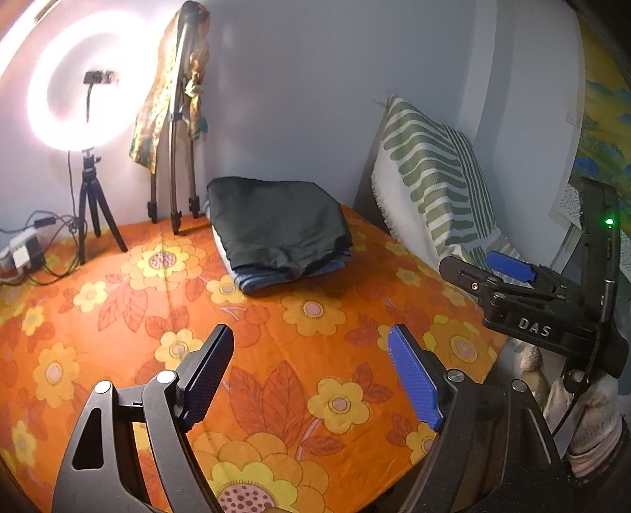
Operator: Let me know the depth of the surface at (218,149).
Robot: 502 millimetres.
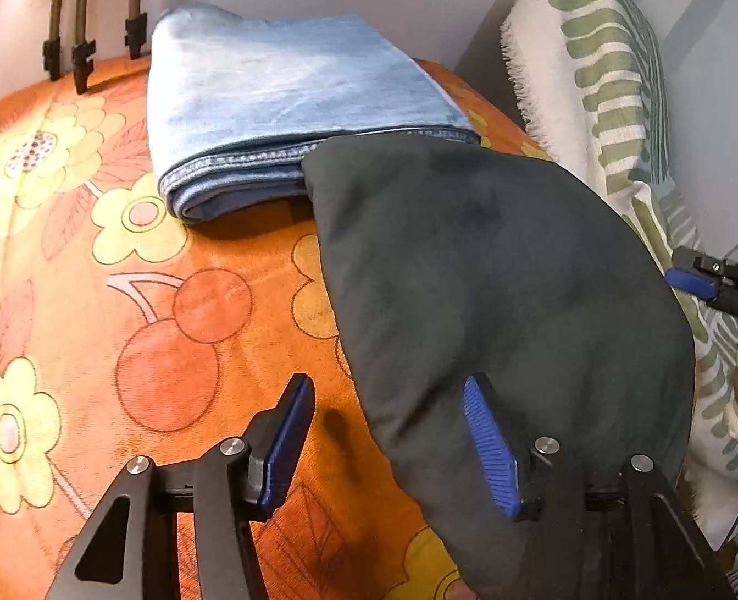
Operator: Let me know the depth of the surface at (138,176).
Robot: 161 millimetres.
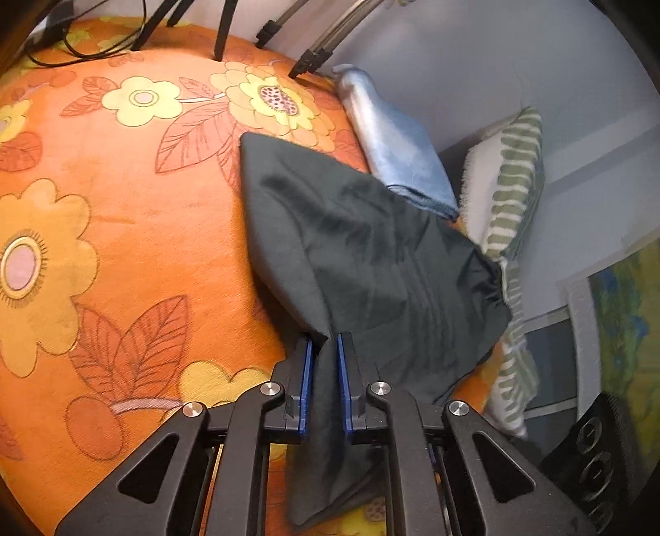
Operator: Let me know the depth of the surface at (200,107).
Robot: 163 millimetres.
